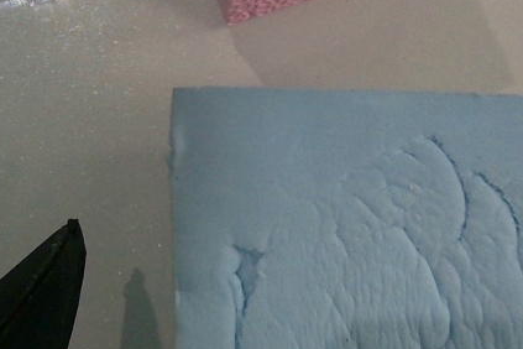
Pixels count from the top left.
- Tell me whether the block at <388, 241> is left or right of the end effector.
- That's right.
